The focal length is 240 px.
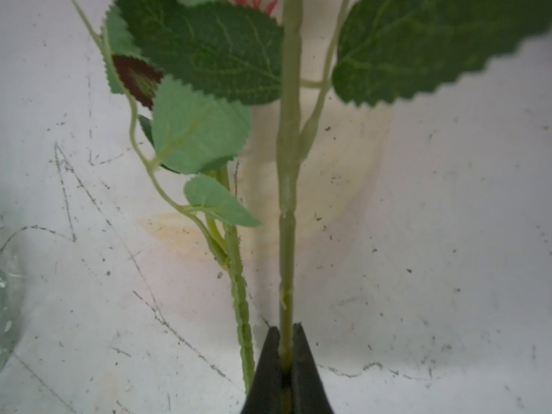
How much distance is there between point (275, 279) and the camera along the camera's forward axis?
0.11 m

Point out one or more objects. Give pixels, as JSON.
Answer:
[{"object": "pink flower stem", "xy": [289, 215]}]

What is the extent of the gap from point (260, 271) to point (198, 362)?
0.173 feet

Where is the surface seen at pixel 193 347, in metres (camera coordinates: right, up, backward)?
(-0.040, -0.064, -0.120)

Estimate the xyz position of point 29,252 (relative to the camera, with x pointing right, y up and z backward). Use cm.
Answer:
(-13.6, -2.4, -13.7)

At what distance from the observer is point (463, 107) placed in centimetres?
9.6

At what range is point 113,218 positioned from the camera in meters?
0.13

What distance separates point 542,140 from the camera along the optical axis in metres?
0.09

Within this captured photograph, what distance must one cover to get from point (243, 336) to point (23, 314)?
128 millimetres

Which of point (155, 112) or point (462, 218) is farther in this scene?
point (462, 218)

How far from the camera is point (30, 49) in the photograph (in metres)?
0.14

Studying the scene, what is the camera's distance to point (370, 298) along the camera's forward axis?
104 millimetres

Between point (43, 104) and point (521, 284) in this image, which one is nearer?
point (521, 284)

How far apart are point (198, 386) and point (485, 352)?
0.416 feet

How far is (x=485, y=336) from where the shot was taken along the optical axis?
9.6 cm

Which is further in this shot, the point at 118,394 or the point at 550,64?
the point at 118,394

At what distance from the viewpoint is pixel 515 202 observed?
9.3 cm
